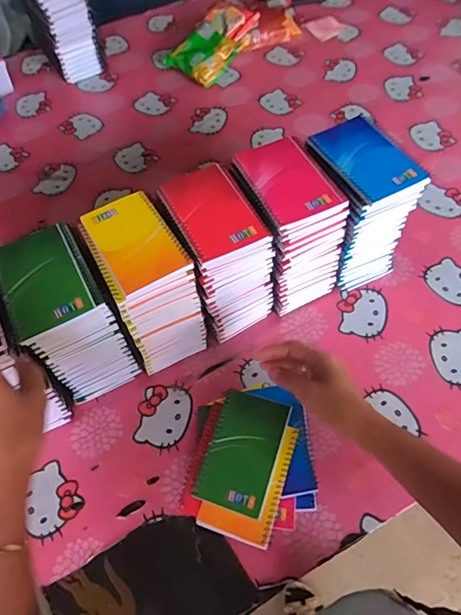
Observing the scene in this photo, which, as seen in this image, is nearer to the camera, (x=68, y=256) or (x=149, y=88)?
(x=68, y=256)

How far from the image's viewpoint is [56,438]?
582 millimetres

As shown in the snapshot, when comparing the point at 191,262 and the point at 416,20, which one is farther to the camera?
the point at 416,20

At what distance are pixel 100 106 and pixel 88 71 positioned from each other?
0.329ft

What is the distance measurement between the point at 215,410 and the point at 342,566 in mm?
996

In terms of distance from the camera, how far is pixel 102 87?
3.302ft

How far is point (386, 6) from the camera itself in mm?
1099

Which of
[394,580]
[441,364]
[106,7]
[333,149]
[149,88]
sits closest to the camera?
[333,149]

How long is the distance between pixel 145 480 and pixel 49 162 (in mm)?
647

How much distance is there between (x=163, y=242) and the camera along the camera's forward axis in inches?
19.63

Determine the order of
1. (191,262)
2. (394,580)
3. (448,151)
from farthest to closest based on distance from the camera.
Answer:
(394,580)
(448,151)
(191,262)

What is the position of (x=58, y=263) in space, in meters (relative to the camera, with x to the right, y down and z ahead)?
(-0.185, -0.047, 0.479)

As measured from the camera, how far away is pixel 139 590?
48.9cm

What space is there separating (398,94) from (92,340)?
2.678 feet

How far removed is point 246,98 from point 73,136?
1.207 ft

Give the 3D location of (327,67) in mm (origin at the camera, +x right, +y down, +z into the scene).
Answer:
(217, -537, 998)

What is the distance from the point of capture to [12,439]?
0.35 meters

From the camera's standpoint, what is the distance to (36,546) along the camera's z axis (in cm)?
51.6

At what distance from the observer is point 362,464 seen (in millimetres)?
543

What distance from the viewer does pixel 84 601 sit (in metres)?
0.49

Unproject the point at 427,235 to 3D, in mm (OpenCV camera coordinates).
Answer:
(324, -118, 732)

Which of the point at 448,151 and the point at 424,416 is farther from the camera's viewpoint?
the point at 448,151

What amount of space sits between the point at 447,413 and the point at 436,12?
1.02m
